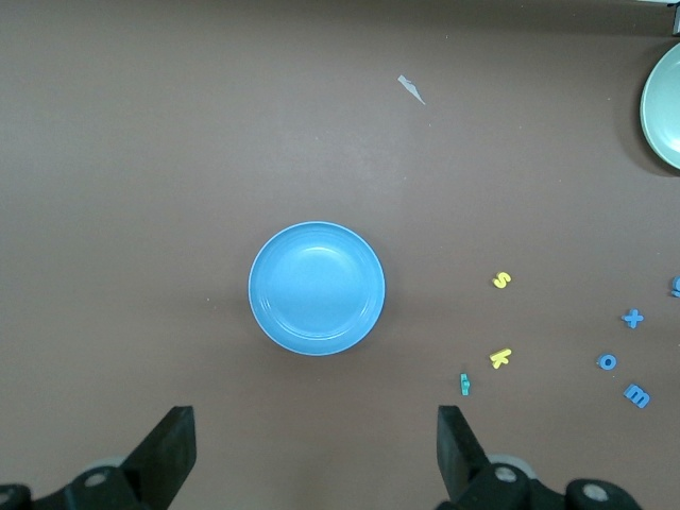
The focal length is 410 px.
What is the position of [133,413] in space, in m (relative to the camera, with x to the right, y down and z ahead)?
(-0.326, 0.240, 0.635)

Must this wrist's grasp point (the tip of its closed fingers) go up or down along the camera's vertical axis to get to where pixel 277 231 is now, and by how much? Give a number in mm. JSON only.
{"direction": "up", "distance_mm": 105}

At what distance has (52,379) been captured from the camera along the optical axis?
0.63 meters

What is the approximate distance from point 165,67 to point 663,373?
89.5cm

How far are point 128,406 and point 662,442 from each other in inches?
33.78

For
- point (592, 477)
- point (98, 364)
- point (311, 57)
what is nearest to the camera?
point (311, 57)

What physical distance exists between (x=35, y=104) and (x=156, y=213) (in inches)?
8.88

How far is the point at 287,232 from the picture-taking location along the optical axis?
0.59m

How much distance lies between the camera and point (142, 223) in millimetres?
605

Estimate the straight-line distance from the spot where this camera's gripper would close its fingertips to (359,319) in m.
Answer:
0.45

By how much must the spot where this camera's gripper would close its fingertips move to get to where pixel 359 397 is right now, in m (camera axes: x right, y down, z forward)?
(0.036, 0.154, 0.478)

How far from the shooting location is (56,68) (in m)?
0.58

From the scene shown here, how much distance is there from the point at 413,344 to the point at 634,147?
447 mm

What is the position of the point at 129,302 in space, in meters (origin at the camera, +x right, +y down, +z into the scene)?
(-0.322, 0.064, 0.616)

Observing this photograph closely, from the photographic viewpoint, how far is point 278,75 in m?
0.59

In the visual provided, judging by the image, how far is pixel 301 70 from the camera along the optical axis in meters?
0.59

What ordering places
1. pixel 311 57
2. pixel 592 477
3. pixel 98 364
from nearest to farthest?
pixel 311 57 → pixel 98 364 → pixel 592 477

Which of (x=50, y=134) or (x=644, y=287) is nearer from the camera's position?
(x=50, y=134)

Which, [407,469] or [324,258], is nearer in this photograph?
[324,258]

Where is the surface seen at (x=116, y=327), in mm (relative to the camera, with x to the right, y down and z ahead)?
(-344, 103, 620)

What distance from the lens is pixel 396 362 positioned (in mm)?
638

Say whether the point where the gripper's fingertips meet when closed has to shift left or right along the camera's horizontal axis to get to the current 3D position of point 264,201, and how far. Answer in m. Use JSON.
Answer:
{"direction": "left", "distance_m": 0.106}

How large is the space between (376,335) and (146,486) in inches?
20.95

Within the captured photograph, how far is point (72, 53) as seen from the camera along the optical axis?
1.894 feet

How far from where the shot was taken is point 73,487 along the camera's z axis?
101mm

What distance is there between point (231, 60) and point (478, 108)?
1.198 ft
